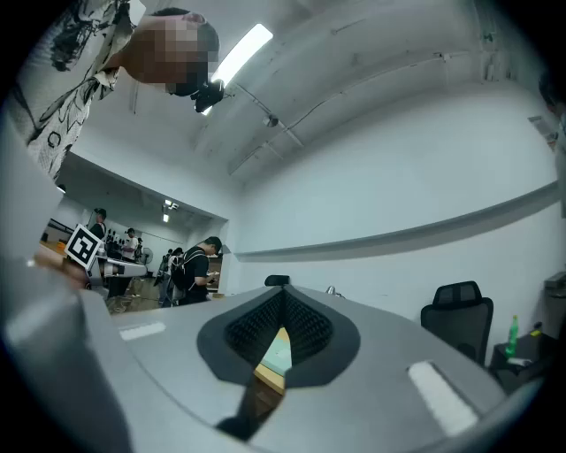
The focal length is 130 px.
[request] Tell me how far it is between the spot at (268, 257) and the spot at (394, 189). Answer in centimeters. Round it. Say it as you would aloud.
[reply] one hundred seventy-four centimetres
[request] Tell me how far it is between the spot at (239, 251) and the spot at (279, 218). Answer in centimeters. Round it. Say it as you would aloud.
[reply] one hundred two centimetres
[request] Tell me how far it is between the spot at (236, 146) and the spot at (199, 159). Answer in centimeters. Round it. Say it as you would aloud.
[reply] eighty-one centimetres
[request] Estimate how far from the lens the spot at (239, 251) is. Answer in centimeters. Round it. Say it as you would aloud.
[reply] two hundred twenty-seven centimetres
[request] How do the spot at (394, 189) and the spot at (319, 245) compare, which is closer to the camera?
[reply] the spot at (394, 189)
